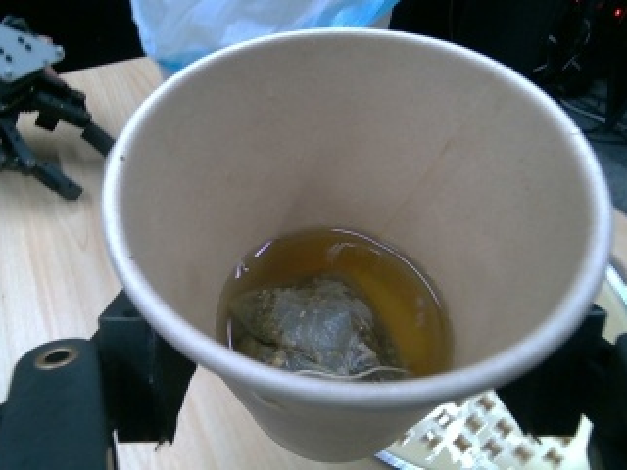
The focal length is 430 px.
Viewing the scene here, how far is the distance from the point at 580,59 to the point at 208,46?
1.937 m

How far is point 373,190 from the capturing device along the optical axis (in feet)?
0.413

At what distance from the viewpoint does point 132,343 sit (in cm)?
6.9

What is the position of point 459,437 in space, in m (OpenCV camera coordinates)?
(0.061, 0.086, 0.181)

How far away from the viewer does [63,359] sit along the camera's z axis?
0.214 feet

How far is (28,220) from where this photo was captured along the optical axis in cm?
37.6

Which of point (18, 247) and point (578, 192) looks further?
point (18, 247)

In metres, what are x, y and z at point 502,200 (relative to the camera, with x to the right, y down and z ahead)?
(0.038, -0.007, 0.086)

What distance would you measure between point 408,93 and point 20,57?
14.54 inches

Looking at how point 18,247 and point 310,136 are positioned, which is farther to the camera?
point 18,247

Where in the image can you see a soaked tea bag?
(312,328)

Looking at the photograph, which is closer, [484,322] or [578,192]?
[578,192]

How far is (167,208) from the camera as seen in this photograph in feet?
0.263

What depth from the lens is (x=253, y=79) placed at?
0.289 ft

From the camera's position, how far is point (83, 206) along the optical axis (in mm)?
393

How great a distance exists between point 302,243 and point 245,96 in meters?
0.064

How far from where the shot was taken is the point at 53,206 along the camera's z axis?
39.0 centimetres

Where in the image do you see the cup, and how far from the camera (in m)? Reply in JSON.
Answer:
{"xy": [428, 147], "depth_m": 0.099}

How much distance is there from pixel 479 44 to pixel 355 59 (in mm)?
1813
